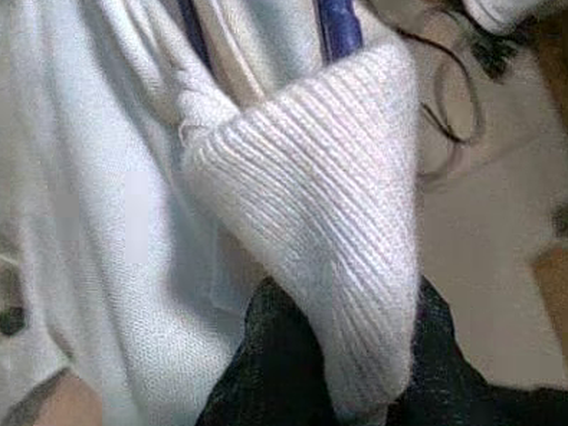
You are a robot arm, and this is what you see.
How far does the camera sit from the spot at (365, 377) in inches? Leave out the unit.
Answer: 2.4
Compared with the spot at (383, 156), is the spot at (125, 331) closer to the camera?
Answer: Nope
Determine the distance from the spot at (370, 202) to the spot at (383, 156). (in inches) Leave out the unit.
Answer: 0.2
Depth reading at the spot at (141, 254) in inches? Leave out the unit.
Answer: 4.5
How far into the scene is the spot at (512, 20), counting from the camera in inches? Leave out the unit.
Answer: 23.9
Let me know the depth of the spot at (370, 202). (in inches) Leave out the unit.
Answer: 2.4
